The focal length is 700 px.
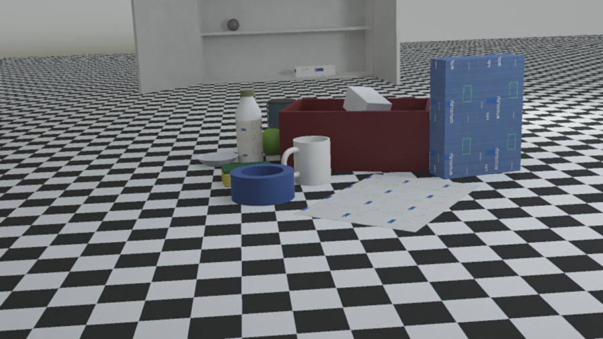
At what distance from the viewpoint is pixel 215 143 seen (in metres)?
1.74

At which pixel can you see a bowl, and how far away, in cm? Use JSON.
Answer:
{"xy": [217, 159], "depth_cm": 152.5}

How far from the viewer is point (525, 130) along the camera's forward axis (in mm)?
1760

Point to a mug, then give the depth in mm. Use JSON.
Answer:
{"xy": [310, 160], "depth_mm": 1284}

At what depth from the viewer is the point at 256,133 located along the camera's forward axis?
4.902 ft

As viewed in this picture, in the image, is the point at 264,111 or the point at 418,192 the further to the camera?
the point at 264,111

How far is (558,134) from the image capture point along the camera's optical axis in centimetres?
169.4

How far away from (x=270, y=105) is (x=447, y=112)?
48.9cm

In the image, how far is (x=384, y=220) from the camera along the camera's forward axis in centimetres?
107.0

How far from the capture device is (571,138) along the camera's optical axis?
5.409 ft

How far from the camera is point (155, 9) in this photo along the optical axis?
2837 millimetres

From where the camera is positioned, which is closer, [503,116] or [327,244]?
[327,244]

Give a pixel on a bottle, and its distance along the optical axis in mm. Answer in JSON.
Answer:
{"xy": [249, 128], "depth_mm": 1486}

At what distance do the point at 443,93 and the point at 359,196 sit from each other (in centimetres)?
25.2

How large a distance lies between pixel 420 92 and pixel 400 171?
4.135ft

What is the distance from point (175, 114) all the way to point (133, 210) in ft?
3.62

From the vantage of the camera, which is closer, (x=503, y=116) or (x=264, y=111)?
(x=503, y=116)

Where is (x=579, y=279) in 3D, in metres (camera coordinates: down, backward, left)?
(0.129, -0.824, -0.327)

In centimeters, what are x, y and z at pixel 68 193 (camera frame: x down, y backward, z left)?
(4.4, -130.3, 43.3)

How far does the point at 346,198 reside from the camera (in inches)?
47.26
